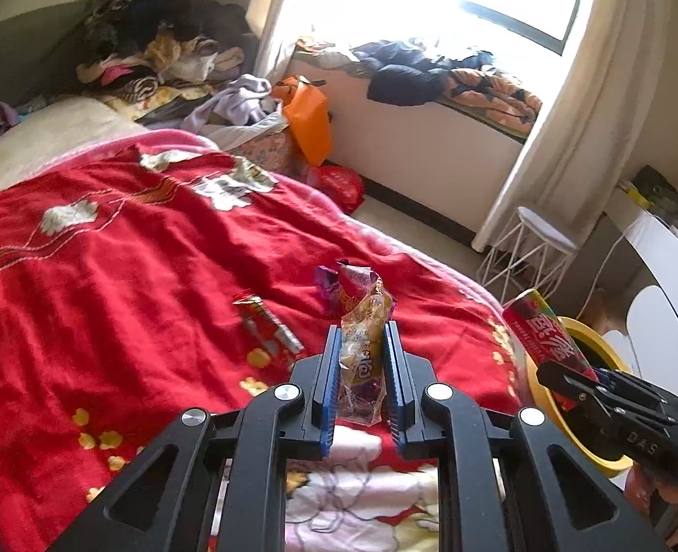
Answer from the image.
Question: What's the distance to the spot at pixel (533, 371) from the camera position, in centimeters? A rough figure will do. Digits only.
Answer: 30

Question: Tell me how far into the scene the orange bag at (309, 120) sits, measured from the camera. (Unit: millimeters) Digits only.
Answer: 1330

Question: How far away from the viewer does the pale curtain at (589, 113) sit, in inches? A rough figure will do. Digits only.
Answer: 33

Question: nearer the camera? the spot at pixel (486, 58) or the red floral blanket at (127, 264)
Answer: red floral blanket at (127, 264)

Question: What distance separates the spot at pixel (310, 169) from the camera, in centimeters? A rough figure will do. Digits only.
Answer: 149

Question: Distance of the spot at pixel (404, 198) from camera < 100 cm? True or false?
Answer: False

